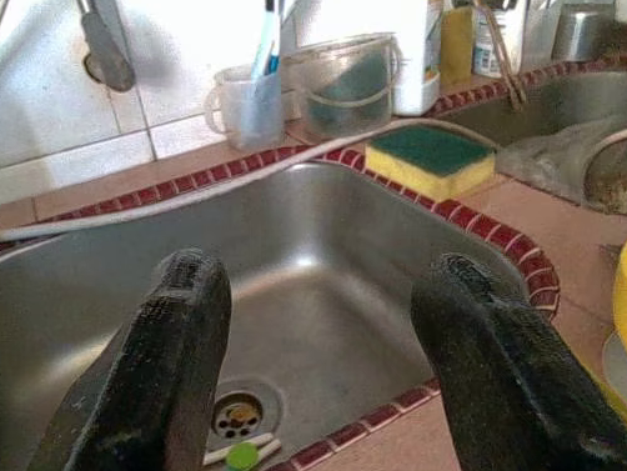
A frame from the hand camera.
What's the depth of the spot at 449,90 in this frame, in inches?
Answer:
Around 26.2 inches.
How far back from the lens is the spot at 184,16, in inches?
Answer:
Looks like 19.8 inches.
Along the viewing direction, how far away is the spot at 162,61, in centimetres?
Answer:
Roughly 51.1 centimetres from the viewpoint.
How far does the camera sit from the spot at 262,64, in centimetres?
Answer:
Maybe 50.1 centimetres.
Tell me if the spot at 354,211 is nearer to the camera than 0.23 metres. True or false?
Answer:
False
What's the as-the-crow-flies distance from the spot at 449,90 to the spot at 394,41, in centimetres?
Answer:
13.7 centimetres
